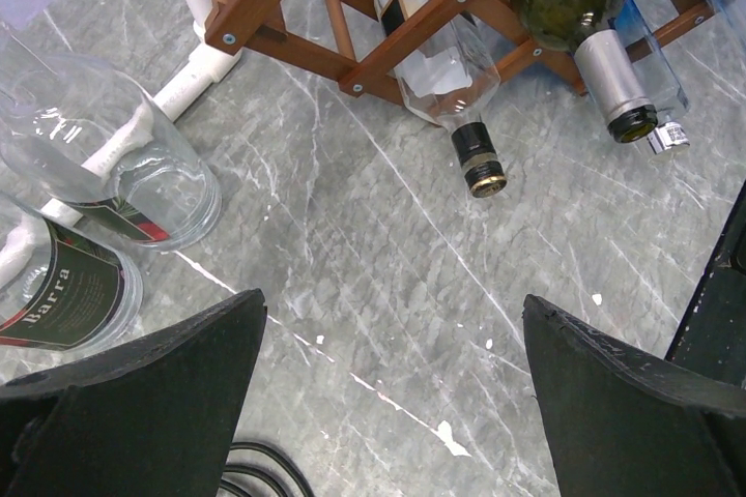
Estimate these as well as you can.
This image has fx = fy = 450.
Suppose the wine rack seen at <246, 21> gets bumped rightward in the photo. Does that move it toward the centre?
Yes.

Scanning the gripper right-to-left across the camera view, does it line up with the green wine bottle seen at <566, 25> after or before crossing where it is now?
Before.

